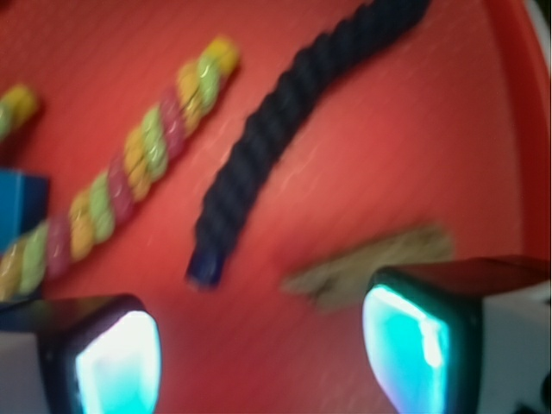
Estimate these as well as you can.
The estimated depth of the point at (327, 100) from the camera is 112 mm.
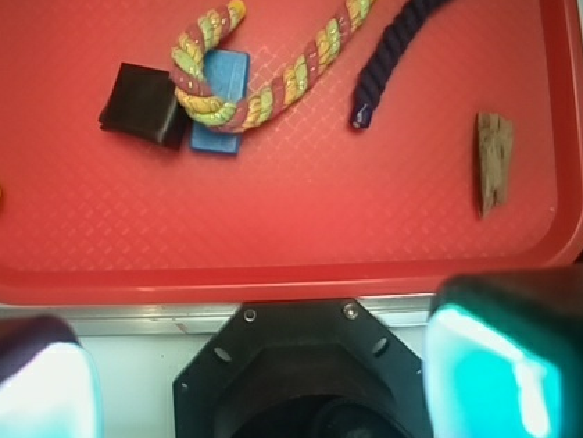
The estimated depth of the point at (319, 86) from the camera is 288 mm.
